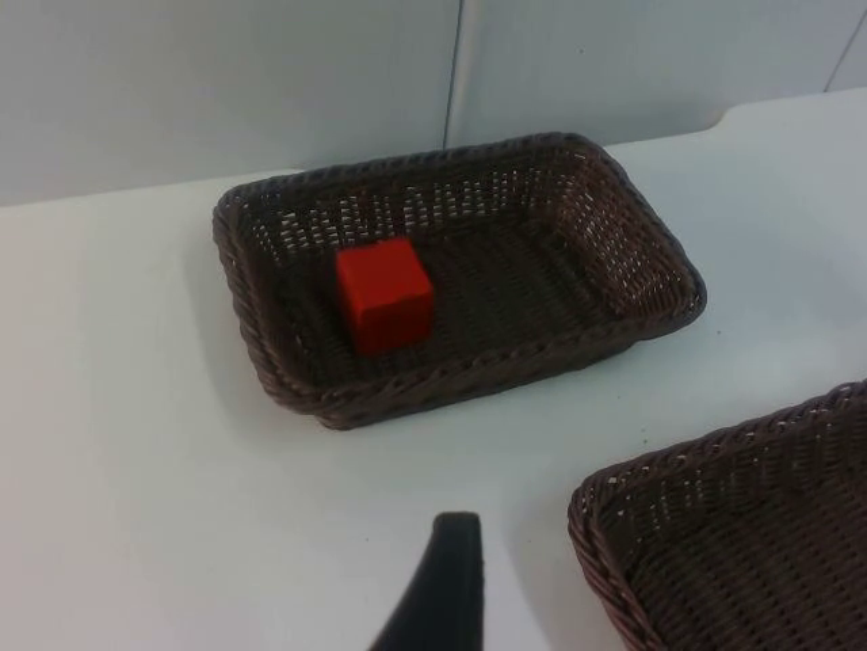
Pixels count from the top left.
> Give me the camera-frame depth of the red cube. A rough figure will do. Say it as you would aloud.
Twenty inches.
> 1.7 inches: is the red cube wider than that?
Yes.
